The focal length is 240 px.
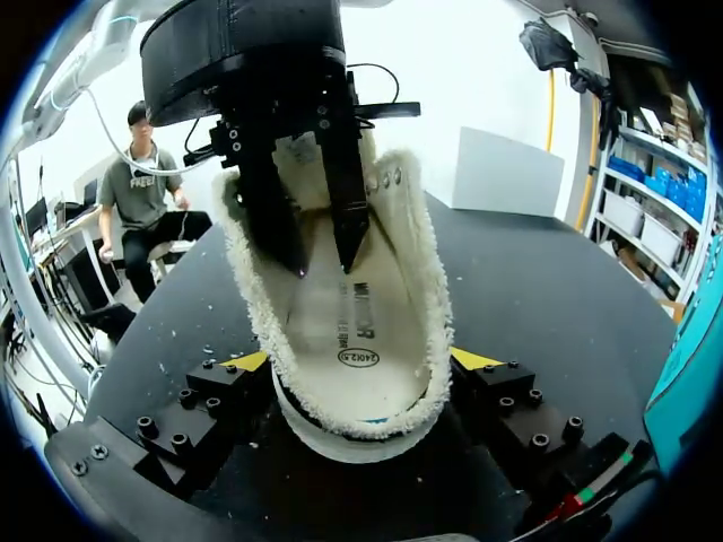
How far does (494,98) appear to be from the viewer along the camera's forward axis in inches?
47.57

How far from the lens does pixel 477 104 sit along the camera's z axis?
1247 millimetres

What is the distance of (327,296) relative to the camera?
140 mm

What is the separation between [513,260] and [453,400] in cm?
20.6

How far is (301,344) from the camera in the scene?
0.106 m

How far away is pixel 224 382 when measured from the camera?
0.201 ft

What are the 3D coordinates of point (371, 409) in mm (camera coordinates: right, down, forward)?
(3, 51, 75)

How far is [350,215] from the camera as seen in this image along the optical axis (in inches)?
5.38

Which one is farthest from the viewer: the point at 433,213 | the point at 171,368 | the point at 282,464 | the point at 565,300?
the point at 433,213

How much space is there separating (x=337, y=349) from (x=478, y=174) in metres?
0.373

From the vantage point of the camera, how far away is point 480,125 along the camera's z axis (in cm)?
133.6

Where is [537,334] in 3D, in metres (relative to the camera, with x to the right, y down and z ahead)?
(0.128, 0.049, 0.137)

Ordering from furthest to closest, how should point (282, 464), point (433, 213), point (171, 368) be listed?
point (433, 213) > point (171, 368) > point (282, 464)

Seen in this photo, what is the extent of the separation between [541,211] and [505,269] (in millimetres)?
328

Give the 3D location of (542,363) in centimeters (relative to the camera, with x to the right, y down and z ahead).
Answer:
(11.8, 6.3, 11.6)

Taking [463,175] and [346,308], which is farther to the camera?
[463,175]

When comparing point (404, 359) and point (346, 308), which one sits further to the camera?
point (346, 308)

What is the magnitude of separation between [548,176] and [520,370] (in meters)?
0.491

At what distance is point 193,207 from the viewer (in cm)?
143.6

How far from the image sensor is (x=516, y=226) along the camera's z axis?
0.330m

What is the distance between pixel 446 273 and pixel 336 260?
0.340ft

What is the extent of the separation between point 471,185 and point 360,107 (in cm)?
32.3

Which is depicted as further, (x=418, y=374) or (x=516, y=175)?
(x=516, y=175)
